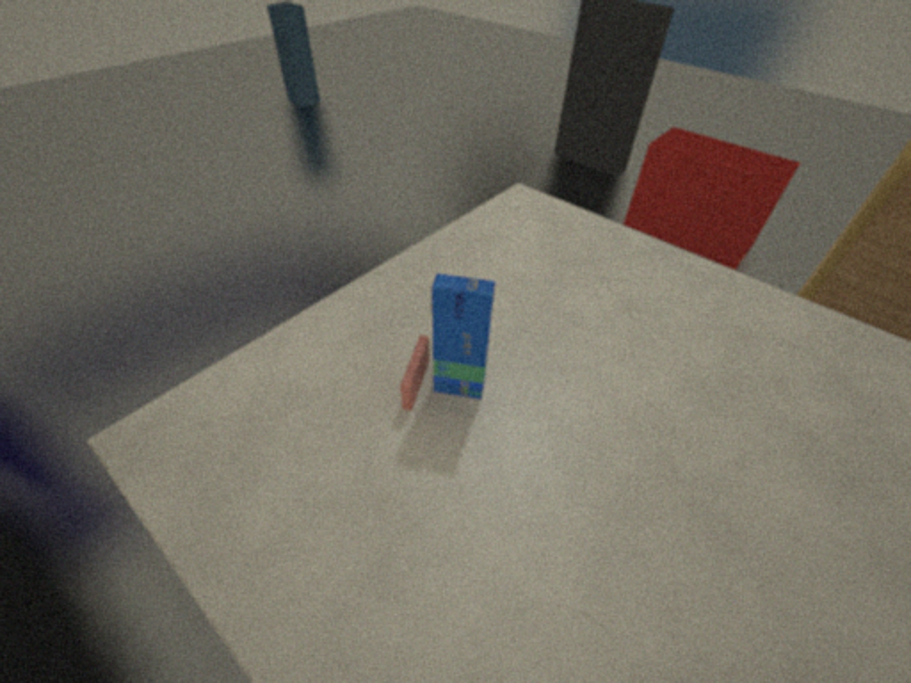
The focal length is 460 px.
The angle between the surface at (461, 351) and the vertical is 0 degrees.
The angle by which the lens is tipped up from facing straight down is 44 degrees.
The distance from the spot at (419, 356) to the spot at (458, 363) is 35 millimeters.
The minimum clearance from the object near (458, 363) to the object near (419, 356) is 11 millimeters.
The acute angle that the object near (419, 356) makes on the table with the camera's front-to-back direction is 11 degrees.
